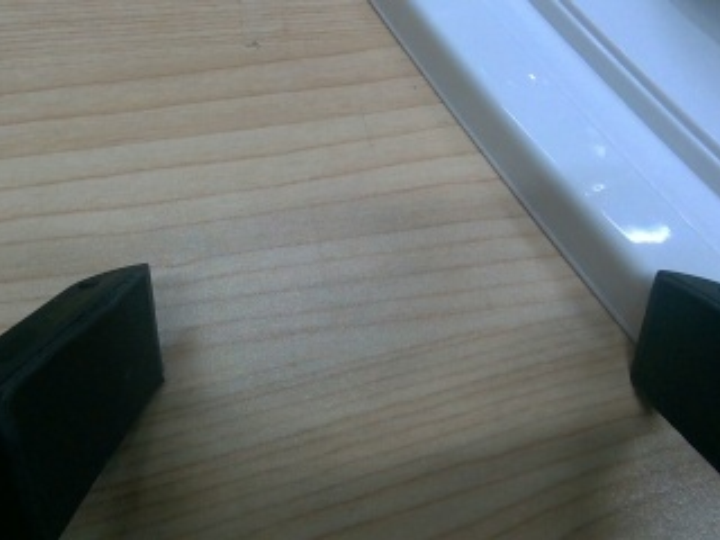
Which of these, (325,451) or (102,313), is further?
(325,451)

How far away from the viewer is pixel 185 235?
0.112 meters

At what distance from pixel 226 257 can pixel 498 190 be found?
0.066 metres

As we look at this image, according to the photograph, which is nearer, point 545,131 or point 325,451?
point 325,451

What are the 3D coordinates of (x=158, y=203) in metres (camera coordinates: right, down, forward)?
(-0.048, -0.016, 0.115)

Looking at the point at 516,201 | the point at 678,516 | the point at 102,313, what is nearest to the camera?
the point at 102,313

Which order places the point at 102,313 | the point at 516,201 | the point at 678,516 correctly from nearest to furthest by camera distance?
the point at 102,313, the point at 678,516, the point at 516,201

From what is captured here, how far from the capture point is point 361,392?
3.89 inches

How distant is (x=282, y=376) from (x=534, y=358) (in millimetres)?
53

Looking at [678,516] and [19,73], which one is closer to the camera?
[678,516]

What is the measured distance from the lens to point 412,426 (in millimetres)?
96

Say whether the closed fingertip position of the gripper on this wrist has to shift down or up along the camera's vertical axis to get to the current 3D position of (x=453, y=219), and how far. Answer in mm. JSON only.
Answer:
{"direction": "up", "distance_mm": 19}

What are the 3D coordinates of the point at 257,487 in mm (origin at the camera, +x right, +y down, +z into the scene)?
(-19, 41, 91)

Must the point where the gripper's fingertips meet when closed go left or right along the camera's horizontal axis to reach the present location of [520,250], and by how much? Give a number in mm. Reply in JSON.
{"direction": "right", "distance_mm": 29}

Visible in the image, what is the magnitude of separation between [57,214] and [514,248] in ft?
0.351

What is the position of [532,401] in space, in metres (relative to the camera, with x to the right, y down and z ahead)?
(0.035, 0.027, 0.099)

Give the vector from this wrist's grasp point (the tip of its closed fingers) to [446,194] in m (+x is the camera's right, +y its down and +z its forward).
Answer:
(0.013, -0.026, 0.004)

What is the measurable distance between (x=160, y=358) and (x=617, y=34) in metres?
0.147

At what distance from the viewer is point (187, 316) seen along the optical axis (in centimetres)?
10.4

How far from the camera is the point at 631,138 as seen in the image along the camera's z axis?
4.82 inches

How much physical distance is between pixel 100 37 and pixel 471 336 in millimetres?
131

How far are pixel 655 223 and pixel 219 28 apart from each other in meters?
0.123

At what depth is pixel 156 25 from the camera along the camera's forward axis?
5.46 inches

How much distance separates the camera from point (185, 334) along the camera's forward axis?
103mm

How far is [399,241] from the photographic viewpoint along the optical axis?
0.369 ft

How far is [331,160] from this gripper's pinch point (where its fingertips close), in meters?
0.038

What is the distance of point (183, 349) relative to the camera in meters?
0.102
